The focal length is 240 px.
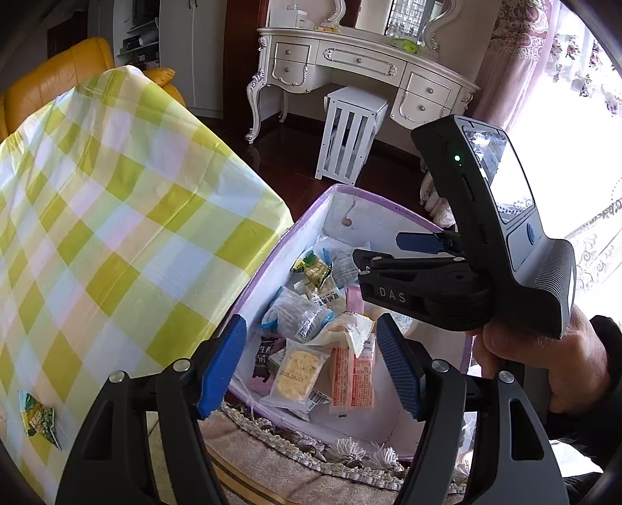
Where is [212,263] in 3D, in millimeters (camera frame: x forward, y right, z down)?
(212, -94, 5)

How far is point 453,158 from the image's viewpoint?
8.6cm

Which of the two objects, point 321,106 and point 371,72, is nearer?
point 371,72

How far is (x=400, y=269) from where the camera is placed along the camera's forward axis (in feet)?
0.486

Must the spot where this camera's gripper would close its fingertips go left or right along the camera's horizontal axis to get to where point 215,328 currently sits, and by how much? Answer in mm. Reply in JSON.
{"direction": "left", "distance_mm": 83}

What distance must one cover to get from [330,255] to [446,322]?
0.301 m

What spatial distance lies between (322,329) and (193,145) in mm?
268

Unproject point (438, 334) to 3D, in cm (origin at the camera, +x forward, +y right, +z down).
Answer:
(31.3, 19.0, 11.5)

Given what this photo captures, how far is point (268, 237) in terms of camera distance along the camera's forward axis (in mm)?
243

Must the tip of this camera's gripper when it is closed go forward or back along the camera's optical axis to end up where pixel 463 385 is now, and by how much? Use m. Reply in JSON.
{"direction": "back", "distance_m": 0.073}

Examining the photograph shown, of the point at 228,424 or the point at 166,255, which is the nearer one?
the point at 228,424

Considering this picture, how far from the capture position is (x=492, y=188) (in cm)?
7.6

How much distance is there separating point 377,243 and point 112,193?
1.402ft

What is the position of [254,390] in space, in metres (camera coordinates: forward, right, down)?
(0.267, -0.073, 0.168)

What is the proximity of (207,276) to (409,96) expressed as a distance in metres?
1.194

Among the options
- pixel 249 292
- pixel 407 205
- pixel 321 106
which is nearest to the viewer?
pixel 249 292

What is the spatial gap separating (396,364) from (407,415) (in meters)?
0.257

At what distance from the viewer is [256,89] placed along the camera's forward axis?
1124 mm

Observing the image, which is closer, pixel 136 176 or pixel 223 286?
pixel 223 286

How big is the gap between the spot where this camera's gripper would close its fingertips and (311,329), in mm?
160

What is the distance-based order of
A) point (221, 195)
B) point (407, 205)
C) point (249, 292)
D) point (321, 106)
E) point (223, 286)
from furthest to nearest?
point (321, 106)
point (407, 205)
point (221, 195)
point (249, 292)
point (223, 286)

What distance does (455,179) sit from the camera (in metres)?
0.089

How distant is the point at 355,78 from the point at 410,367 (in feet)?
5.221

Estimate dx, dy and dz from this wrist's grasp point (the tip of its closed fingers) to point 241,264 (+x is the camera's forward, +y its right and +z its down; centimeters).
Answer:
(8.7, -6.6, -2.9)

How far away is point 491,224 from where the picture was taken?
0.258ft

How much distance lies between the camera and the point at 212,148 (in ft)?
0.784

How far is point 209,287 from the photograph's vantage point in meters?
0.198
